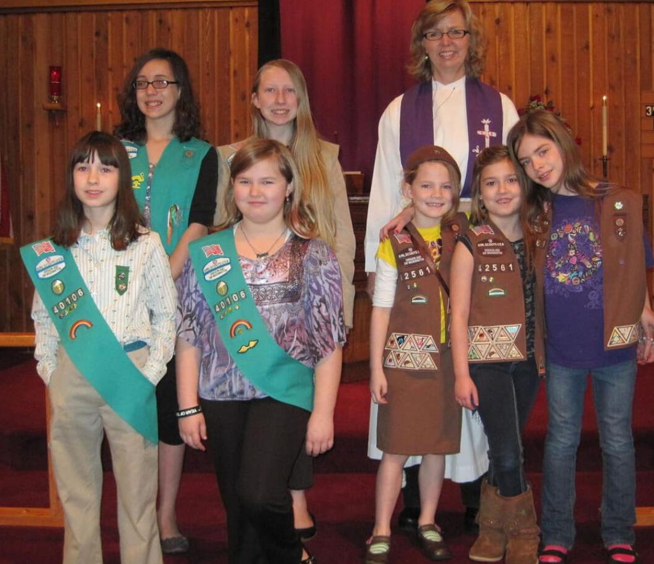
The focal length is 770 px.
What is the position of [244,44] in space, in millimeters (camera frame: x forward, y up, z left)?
(6619, 2030, 704)

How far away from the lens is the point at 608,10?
655 centimetres

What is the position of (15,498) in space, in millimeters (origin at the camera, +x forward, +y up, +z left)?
(3266, -925, 1331)

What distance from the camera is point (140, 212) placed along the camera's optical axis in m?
2.37

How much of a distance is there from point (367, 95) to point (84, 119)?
8.17 ft

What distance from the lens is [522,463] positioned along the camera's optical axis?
96.8 inches

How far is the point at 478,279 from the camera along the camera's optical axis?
7.96 feet

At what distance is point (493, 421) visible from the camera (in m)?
2.41

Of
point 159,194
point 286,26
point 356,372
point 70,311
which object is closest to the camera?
point 70,311

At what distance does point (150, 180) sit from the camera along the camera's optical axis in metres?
2.56

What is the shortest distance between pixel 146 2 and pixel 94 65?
698 millimetres

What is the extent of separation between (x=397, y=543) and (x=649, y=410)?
6.19 ft

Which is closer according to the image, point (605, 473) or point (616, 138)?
point (605, 473)

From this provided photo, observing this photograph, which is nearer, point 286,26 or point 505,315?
point 505,315

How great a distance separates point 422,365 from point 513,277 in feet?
1.31

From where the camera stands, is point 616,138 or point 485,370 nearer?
point 485,370

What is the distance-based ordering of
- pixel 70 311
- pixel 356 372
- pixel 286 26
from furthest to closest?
pixel 286 26 → pixel 356 372 → pixel 70 311

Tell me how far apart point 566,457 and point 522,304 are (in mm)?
503

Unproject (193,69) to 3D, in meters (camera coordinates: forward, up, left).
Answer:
(6.67, 1.83, 1.16)

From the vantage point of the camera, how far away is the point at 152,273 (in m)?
2.20

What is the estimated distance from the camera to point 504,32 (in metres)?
6.56

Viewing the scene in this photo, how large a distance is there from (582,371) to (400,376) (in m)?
0.56

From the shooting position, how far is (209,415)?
2153 millimetres
